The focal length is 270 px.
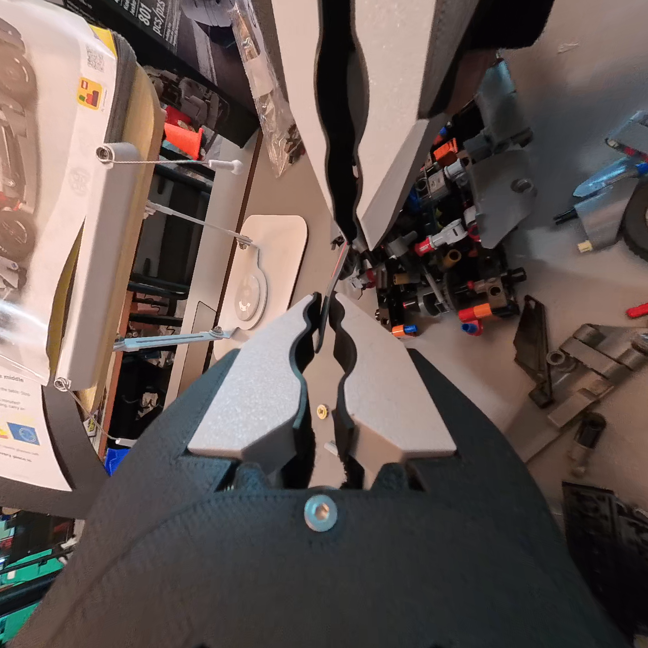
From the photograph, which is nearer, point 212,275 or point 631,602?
point 631,602

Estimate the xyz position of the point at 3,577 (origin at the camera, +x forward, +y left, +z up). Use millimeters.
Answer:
(1882, 2216, -1753)

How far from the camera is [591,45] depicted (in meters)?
0.15

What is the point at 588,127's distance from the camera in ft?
0.47

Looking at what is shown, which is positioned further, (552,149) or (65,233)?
(65,233)

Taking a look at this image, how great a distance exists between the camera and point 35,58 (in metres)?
0.19

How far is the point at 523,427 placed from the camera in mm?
146

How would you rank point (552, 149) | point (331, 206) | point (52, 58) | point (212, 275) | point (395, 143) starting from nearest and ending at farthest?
point (395, 143) → point (331, 206) → point (552, 149) → point (52, 58) → point (212, 275)

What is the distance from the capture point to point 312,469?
256mm

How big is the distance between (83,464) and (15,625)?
10.108 feet

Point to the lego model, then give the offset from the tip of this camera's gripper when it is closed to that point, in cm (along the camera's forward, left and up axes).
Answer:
(452, 266), offset (-0.1, -7.1, 1.6)

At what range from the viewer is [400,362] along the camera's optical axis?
89 mm

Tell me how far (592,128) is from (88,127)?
12.39 inches

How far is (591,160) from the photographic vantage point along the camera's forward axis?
140mm

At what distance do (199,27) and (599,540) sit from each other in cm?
56.6

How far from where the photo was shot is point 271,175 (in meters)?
0.38

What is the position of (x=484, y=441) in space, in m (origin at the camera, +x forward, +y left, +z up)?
(0.065, -0.038, -0.028)

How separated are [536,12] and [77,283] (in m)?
0.29
